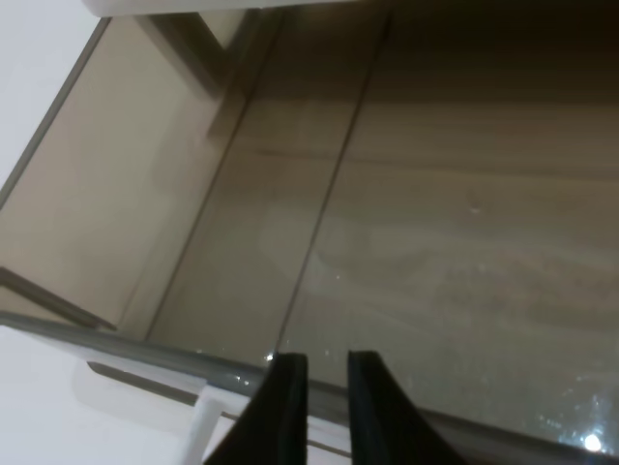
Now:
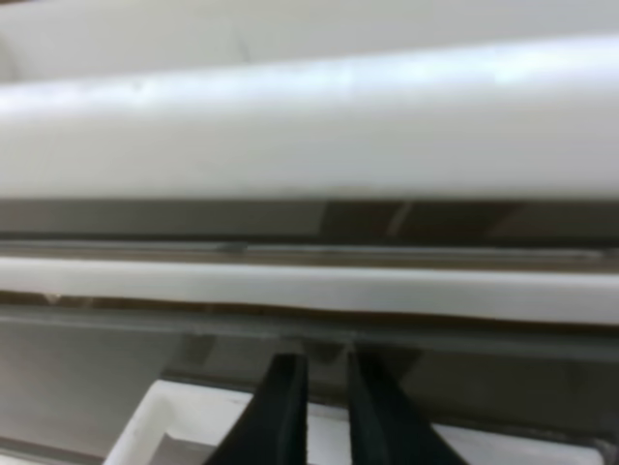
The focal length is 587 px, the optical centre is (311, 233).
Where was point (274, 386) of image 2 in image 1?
on the gripper
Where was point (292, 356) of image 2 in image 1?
on the gripper
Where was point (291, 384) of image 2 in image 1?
on the gripper
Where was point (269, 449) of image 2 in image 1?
on the gripper
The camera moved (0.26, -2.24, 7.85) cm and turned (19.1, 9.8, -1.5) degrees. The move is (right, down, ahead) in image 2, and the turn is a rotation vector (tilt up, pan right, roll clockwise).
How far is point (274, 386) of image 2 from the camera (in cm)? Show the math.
Same point in image 1: it moves with the camera, so can't triangulate
Depth ≈ 10.0 cm
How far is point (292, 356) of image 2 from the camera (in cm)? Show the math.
Same point in image 1: it moves with the camera, so can't triangulate
Depth ≈ 11.3 cm
